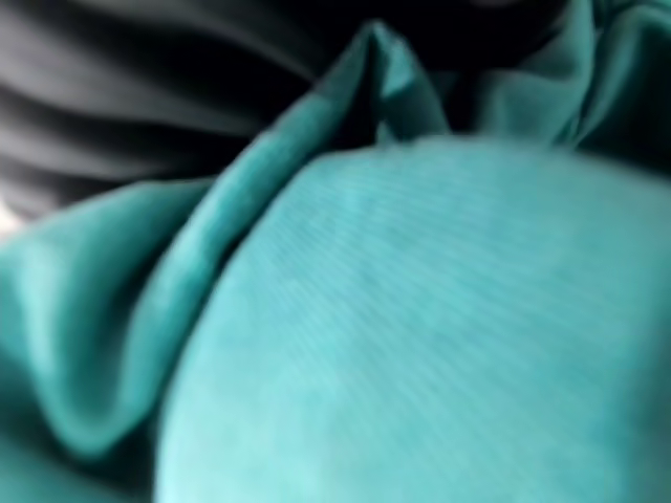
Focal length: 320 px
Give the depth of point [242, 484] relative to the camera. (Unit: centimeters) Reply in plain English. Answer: The distance from the camera to point [242, 484] is 4.6cm.
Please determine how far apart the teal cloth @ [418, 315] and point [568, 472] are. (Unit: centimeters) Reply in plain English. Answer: Measured in 3D, the distance from the teal cloth @ [418, 315] to point [568, 472] is 2.3cm.
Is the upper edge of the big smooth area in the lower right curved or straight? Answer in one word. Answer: Curved
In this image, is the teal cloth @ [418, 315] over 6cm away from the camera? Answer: No.
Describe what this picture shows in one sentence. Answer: It is a blurry close-up of teal fabric, smooth in the lower right and folded around it, with dark folded fabric behind.
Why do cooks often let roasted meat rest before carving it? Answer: Resting helps the meat hold on to its juices, so less runs out when it is cut.
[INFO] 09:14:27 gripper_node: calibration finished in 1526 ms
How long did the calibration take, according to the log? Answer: The calibration took 1526 ms.
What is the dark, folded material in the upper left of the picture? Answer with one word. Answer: Fabric
